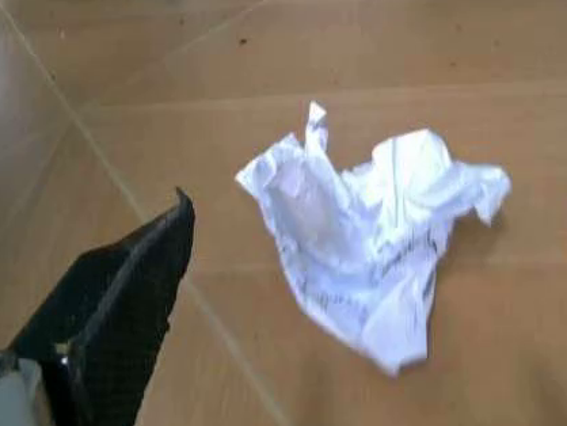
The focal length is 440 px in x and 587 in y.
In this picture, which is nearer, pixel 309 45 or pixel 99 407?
pixel 99 407

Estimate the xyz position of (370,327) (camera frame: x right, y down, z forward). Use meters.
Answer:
(0.047, 0.045, 0.226)

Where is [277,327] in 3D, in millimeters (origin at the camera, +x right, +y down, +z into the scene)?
(-2, 51, 259)

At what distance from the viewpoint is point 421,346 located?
22.1 centimetres

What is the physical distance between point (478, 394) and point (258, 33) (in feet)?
1.162

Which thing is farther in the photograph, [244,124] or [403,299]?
[244,124]

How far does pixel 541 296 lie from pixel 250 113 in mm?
255

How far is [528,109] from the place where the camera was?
32.5cm

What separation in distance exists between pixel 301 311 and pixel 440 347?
82 mm

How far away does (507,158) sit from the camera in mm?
299

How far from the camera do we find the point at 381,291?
23.7cm

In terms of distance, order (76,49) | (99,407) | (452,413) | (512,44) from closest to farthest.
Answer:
(99,407) → (452,413) → (512,44) → (76,49)

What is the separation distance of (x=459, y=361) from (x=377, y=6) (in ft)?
1.072

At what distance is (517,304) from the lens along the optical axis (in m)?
0.234

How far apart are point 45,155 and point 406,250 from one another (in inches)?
12.81

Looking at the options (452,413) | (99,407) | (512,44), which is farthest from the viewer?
(512,44)

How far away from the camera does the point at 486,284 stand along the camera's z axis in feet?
0.807

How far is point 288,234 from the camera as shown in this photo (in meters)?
0.245

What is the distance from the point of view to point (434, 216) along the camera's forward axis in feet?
0.777

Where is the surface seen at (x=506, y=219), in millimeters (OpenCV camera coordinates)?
(147, 3, 269)

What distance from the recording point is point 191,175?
0.353 meters

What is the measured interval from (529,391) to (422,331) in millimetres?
58
